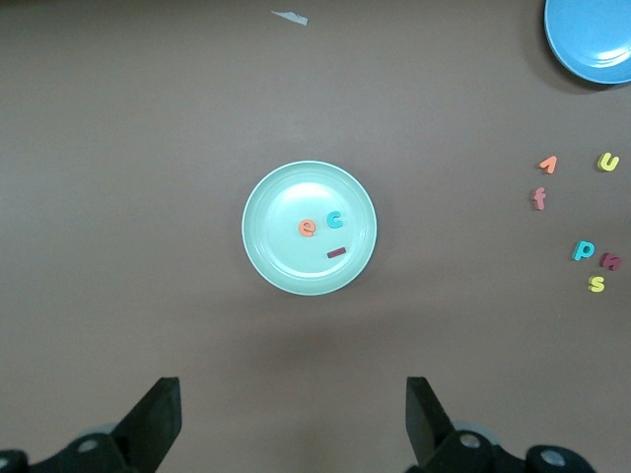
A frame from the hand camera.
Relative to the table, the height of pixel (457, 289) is 0.000 m.
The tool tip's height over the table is 0.423 m.
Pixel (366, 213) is 0.018 m above the table.
